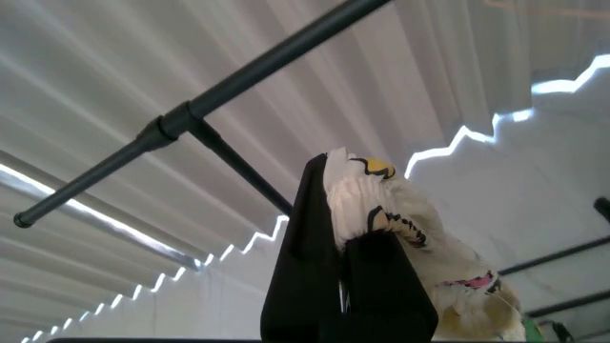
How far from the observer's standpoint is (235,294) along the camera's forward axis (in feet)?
5.131

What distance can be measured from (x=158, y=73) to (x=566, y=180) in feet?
4.705

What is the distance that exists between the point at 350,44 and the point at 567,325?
1.065 metres

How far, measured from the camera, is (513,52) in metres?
1.081

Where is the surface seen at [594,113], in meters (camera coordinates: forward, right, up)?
(1.185, 1.112, 0.231)

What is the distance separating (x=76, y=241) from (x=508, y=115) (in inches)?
79.41

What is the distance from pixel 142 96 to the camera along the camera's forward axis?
96.8 cm

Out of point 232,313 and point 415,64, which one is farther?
point 232,313

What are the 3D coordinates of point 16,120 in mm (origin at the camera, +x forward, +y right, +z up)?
(953, -894, 167)

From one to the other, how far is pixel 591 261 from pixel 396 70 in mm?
861

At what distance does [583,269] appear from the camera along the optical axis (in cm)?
96.7

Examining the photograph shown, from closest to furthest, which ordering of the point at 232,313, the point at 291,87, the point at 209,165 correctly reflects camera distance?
the point at 291,87
the point at 209,165
the point at 232,313

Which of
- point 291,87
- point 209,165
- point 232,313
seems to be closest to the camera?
point 291,87

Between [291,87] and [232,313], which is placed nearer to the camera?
[291,87]

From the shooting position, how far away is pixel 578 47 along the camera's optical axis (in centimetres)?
115.1

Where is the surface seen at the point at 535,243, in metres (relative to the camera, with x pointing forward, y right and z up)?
(1.064, 0.796, -0.240)

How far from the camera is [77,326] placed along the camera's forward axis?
205.4cm

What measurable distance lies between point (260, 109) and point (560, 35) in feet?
3.624

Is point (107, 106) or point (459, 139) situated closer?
point (107, 106)

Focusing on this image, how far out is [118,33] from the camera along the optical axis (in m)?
0.824

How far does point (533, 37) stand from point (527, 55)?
0.201ft

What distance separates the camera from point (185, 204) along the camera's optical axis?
1363 millimetres

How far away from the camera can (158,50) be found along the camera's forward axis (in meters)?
0.865
